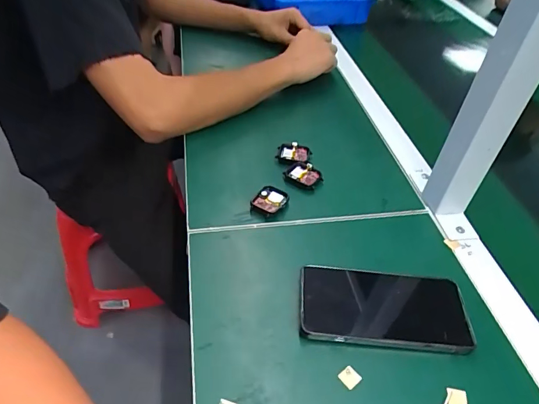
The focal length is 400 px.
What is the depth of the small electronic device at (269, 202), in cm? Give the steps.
Edges: (250, 200), (288, 200)
Actual span ~ 4.6 cm
Span in pixels = 288 - 250 = 38 px
Depth = focal length * actual span / span in pixels = 400 * 4.6 / 38 = 48.4 cm
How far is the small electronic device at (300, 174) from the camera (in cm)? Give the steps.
Edges: (283, 176), (322, 176)
Actual span ~ 5.0 cm
Span in pixels = 322 - 283 = 39 px
Depth = focal length * actual span / span in pixels = 400 * 5.0 / 39 = 51.3 cm
